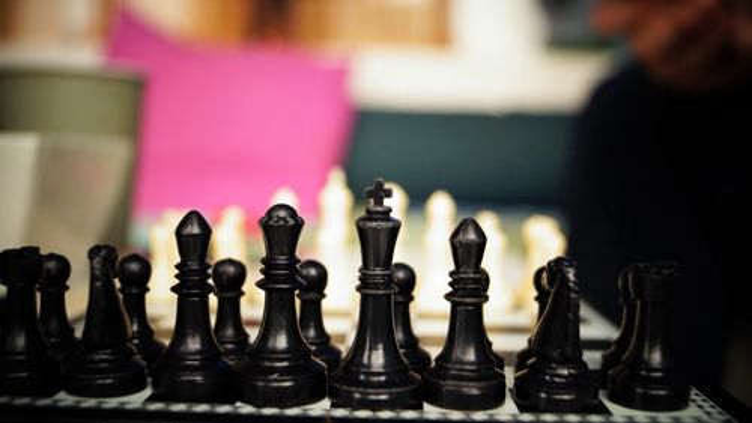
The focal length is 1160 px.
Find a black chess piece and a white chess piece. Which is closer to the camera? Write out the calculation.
Black chess piece: pixel (375, 321), depth ~ 40.1 cm
White chess piece: pixel (337, 243), depth ~ 56.2 cm
Compare the depths: 40.1 < 56.2
Answer: black chess piece
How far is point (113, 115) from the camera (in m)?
0.57
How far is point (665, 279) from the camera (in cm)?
40.2
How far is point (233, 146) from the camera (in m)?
0.79
